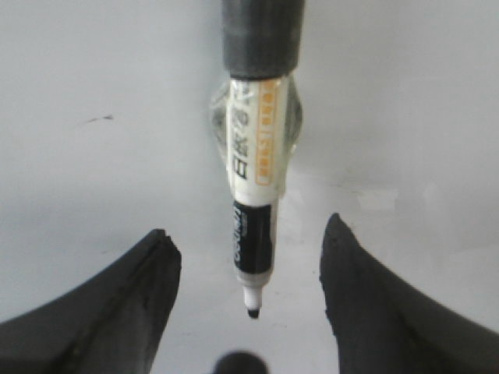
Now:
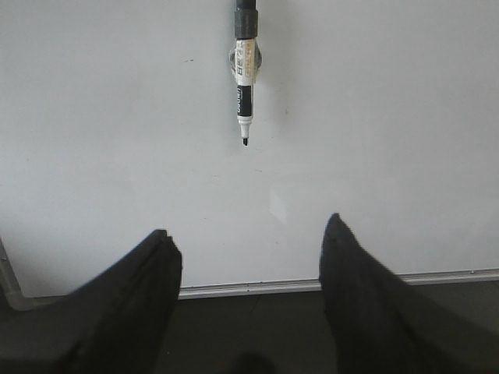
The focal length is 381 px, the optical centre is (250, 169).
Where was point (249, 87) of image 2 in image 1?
[268, 209]
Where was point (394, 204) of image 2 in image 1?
out of view
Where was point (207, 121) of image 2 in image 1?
hidden
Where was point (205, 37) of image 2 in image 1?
[140, 55]
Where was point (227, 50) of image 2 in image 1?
[204, 91]
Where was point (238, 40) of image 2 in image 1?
[235, 81]
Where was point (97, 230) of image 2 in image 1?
out of view
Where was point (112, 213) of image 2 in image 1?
out of view
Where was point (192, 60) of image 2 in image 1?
[109, 116]
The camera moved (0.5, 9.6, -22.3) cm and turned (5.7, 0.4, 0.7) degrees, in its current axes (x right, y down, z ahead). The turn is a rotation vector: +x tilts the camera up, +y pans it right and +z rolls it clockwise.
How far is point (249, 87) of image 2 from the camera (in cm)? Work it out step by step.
Same point in image 1: (268, 209)
Lens distortion: small
Without the rotation = (268, 209) rotated by (-5.7, -0.4, -0.7) degrees = (266, 248)
Shift in y = 248 − 87 = 161 px
Pixels from centre = 248 − 169 = 79 px
Depth = (focal length × move down − pixels from centre × move ahead) ÷ shift = (381 × 9.6 − 79 × (-22.3)) ÷ 161 = (3657.6 − (-1761.7)) ÷ 161 = 5419.3 ÷ 161 = 33.7 cm
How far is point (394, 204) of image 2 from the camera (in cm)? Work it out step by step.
Same point in image 1: out of view, so can't triangulate
Depth by eye ≈ 43.3 cm
